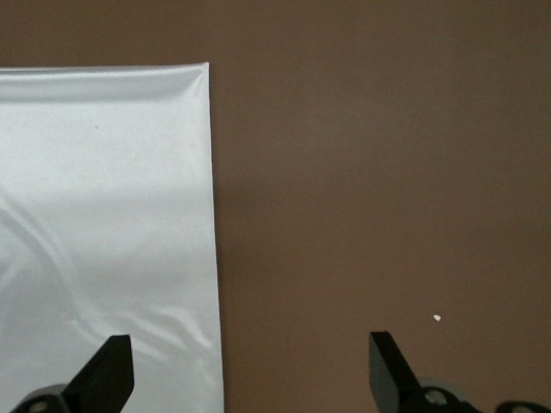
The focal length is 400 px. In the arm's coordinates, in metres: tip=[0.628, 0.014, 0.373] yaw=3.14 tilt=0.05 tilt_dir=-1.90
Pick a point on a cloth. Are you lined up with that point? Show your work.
Cloth: at (79, 208)
Spot straight below the gripper: (263, 217)
Offset right in the image ~ -0.245 m
Offset up in the image ~ 0.017 m
Image right, in the arm's axes = (cos(yaw), sin(yaw)) = (cos(3.14), sin(3.14)) = (-1.000, 0.002)
Image up, in the arm's axes = (-sin(yaw), cos(yaw)) = (-0.002, -1.000)
Move = offset right * image right + offset up * image up = -0.245 * (-1.000, 0.002) + 0.017 * (-0.002, -1.000) = (0.245, -0.017) m
Goal = tip + move = (0.628, 0.014) + (0.245, -0.017) = (0.873, -0.003) m
Length of the move = sqrt(0.245**2 + (-0.017)**2) = 0.246 m
Lined up (within 0.02 m)? 0.246 >= 0.02, so no
